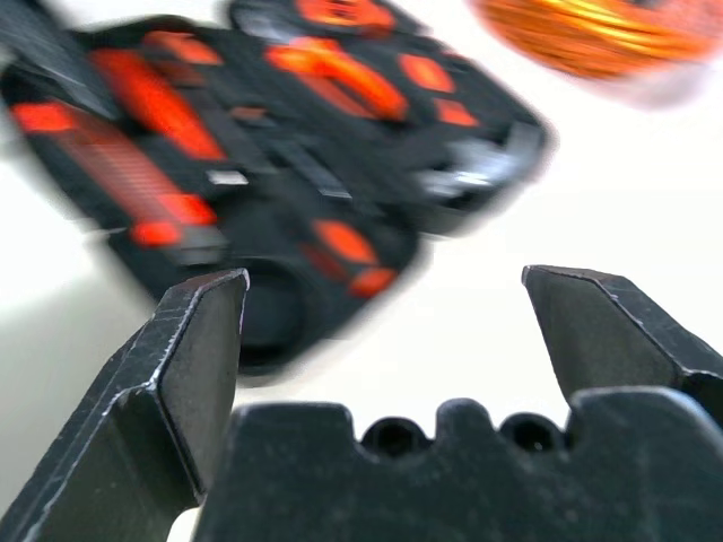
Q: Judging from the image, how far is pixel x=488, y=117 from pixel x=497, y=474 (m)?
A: 0.30 metres.
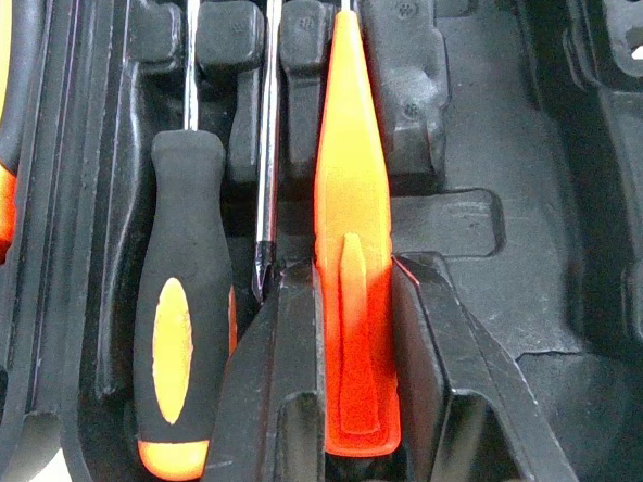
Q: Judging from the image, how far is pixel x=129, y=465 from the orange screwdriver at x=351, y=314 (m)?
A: 0.06 metres.
